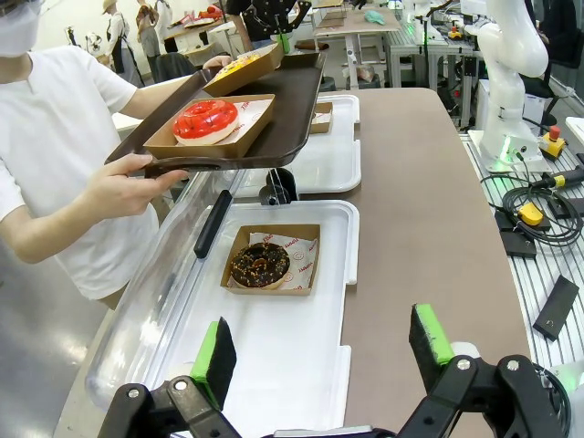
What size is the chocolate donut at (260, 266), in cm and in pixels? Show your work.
Actual size ≈ 9.2 cm
Edge pixels: (231, 265), (289, 265)
Size in the image = 289 - 231 = 58 px
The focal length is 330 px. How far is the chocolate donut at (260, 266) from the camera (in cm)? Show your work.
Depth = focal length * actual size / size in the image = 330 * 9.2 / 58 = 52.3 cm
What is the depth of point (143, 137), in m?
0.496
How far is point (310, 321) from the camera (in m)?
0.451
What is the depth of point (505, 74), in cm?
69.9
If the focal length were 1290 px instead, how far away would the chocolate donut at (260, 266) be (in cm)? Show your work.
Depth = focal length * actual size / size in the image = 1290 * 9.2 / 58 = 204.6 cm
